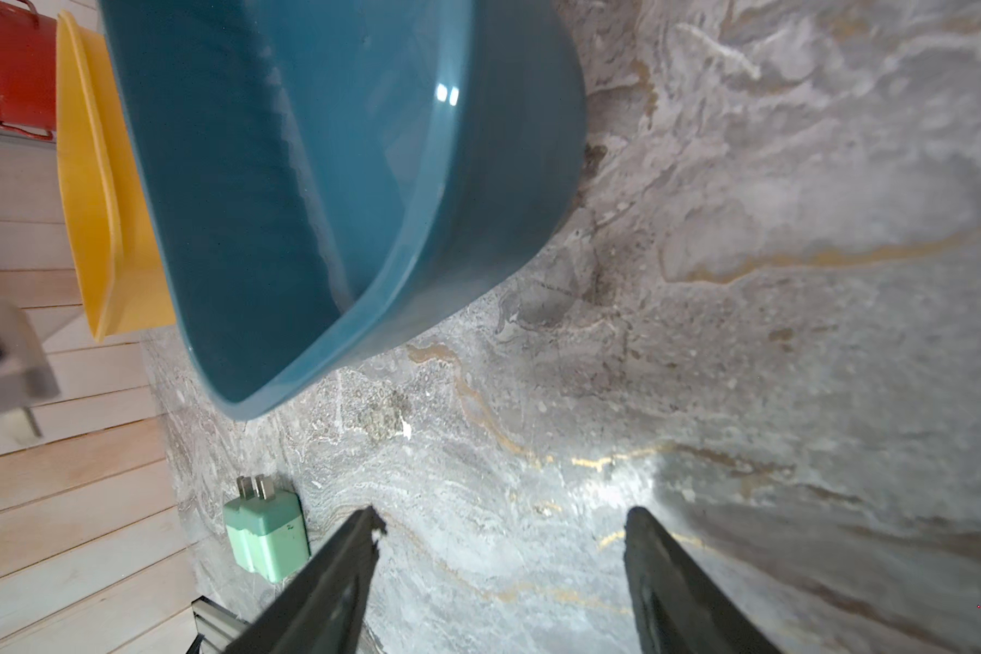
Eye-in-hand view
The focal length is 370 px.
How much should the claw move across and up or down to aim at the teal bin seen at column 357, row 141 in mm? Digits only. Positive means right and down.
(-68, -82)
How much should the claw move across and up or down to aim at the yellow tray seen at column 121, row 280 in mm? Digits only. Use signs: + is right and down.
(-241, -8)
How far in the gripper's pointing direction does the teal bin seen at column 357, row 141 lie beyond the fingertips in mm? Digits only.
119
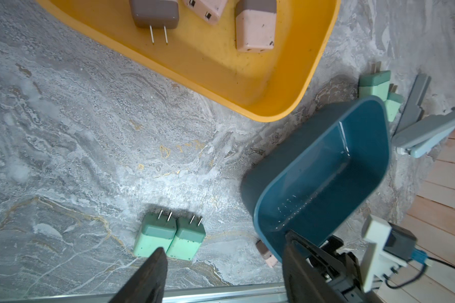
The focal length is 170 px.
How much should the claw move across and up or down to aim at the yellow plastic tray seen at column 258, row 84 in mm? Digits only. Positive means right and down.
(44, -64)
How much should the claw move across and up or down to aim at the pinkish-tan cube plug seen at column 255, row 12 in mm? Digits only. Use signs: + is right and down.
(32, -132)
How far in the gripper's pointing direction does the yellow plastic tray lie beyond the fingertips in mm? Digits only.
180
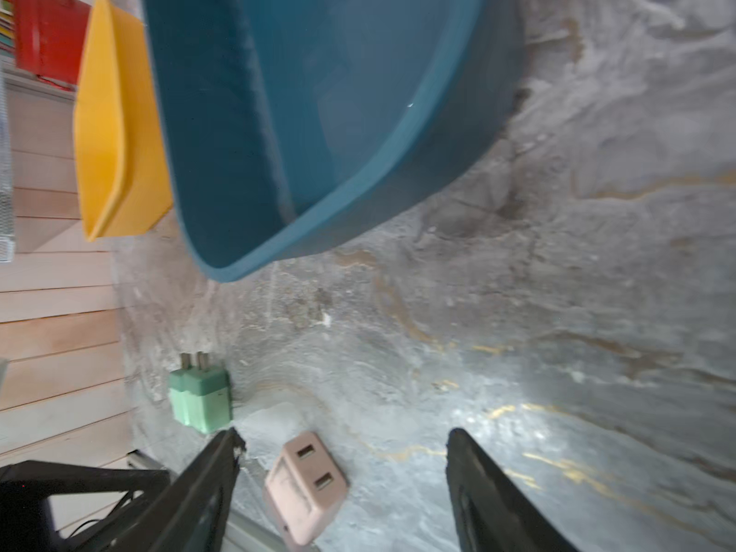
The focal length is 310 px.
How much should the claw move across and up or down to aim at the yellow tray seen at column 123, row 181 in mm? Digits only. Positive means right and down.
(-191, -35)
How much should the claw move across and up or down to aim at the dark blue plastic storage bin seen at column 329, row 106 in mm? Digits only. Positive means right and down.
(-11, -88)
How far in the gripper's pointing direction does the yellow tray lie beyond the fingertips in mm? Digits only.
204
